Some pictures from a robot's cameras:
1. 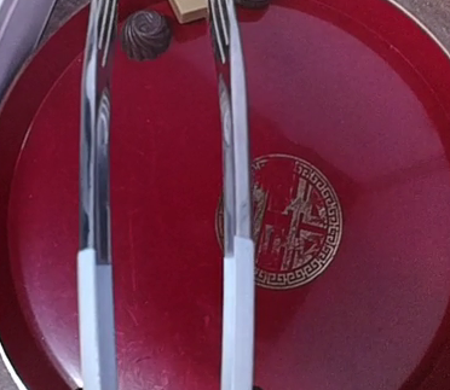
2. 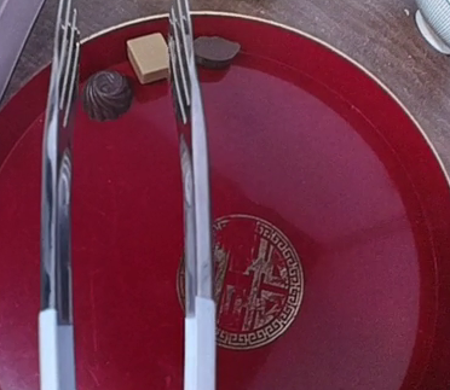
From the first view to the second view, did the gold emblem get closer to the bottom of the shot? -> yes
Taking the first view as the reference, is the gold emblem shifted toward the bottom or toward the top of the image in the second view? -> toward the bottom
